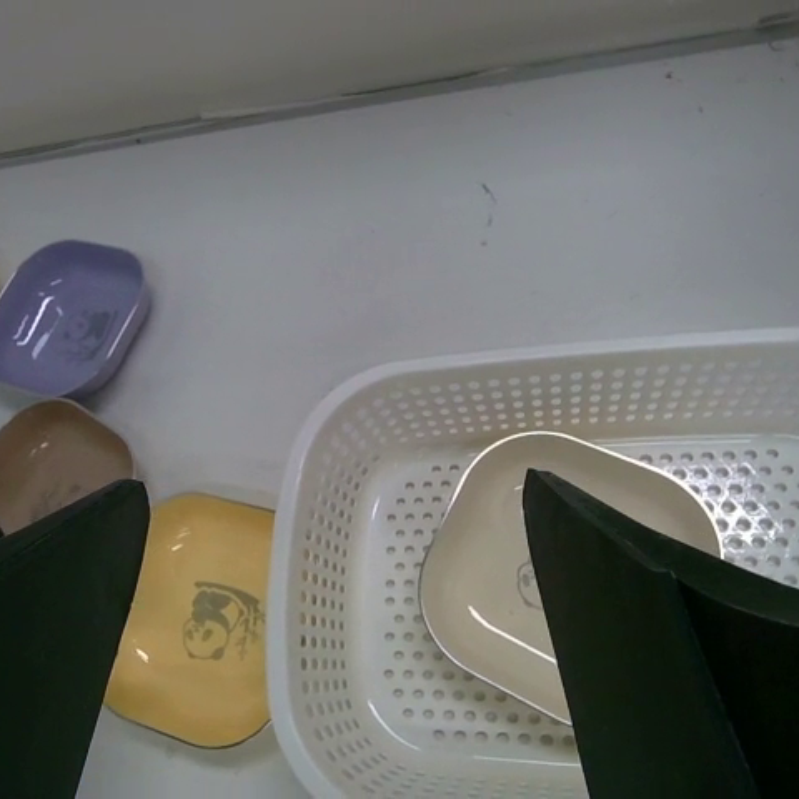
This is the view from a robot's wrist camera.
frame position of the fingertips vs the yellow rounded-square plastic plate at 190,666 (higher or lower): higher
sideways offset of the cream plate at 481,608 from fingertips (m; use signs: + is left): -0.079
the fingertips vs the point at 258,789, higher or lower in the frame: higher
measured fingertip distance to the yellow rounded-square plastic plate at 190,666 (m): 0.334
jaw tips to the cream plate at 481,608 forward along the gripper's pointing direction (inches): 3.0
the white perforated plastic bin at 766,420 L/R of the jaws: right
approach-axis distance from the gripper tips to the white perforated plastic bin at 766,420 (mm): 159
